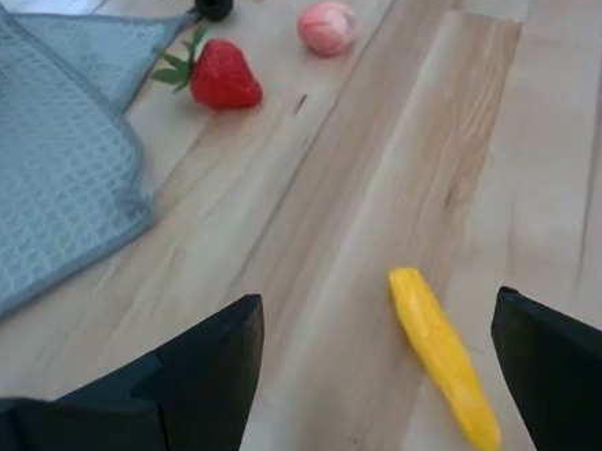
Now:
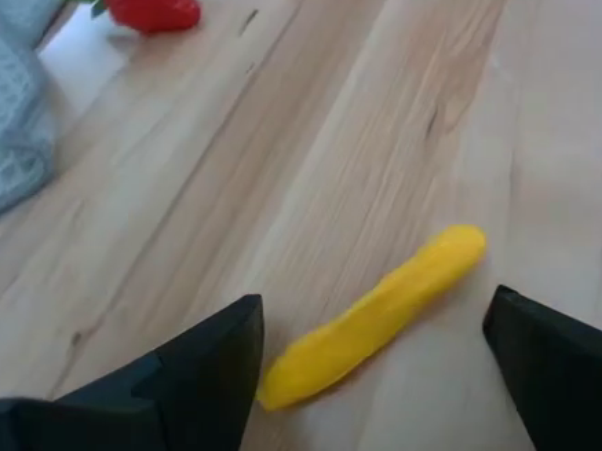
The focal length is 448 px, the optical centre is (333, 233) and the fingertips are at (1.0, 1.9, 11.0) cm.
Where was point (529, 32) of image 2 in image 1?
[518, 128]
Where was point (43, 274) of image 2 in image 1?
[151, 301]
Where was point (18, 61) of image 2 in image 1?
[114, 127]
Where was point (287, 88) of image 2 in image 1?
[335, 160]
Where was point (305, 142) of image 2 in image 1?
[353, 204]
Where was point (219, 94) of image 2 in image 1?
[281, 162]
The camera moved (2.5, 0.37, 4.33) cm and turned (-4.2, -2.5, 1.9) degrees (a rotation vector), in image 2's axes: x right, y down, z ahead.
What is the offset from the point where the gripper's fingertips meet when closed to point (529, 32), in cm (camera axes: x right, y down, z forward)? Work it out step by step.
Match in image 1: (518, 128)
Lens distortion: small
Corrected for the turn = (518, 128) rotated by (4.2, 2.5, -1.9) degrees = (541, 84)
Shift in y = 84 - 32 = 52 px
Pixels from centre = 84 - 233 = -149 px
Depth = (focal length × move down - pixels from centre × move ahead) / shift = (448 × 0.37 - (-149) × 4.33) / 52 = (165.76 - (-645.17)) / 52 = 810.93 / 52 = 15.6 cm
Right of the camera = (x - centre x) × depth / focal length = (529 - 333) × 15.6 / 448 = 6.8 cm
Down from the camera = (y - centre y) × depth / focal length = (32 - 233) × 15.6 / 448 = -7.0 cm
Offset = (right, down, depth) - fingertips = (6.8, -7.0, 15.6) - (1.0, 1.9, 11.0) = (5.8, -8.9, 4.6) cm
Would closing now pinch that exact spot? no
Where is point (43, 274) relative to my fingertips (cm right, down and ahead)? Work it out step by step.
Match in image 1: (151, 301)
Lens distortion: small
Corrected for the turn = (151, 301) rotated by (4.2, 2.5, -1.9) degrees = (177, 272)
Shift in x = 177 - 43 = 134 px
Pixels from centre = 177 - 333 = -156 px
Depth = (focal length × move right - pixels from centre × move ahead) / shift = (448 × 2.5 - (-156) × 4.33) / 134 = (1120 - (-675.48)) / 134 = 1795.48 / 134 = 13.4 cm
Right of the camera = (x - centre x) × depth / focal length = (43 - 333) × 13.4 / 448 = -8.7 cm
Down from the camera = (y - centre y) × depth / focal length = (274 - 233) × 13.4 / 448 = 1.2 cm
Offset = (right, down, depth) - fingertips = (-8.7, 1.2, 13.4) - (1.0, 1.9, 11.0) = (-9.7, -0.7, 2.4) cm
Would closing now pinch that exact spot? no
